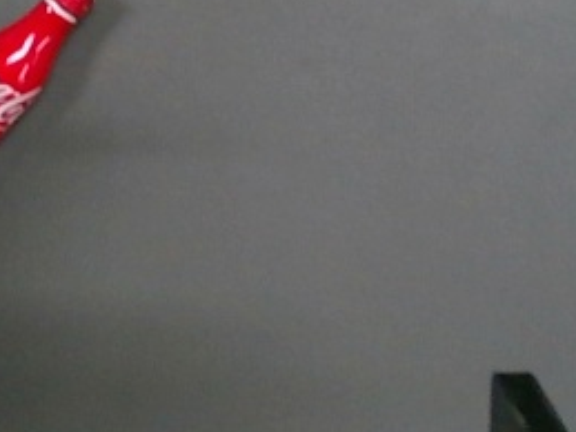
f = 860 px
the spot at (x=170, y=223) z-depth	62.8 cm
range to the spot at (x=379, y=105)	60.7 cm
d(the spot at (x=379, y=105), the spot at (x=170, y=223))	17.3 cm
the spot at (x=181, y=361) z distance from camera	64.7 cm
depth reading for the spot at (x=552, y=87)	60.1 cm
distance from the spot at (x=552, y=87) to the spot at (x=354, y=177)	15.4 cm
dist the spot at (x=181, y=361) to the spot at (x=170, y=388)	2.2 cm
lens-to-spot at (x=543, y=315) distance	63.2 cm
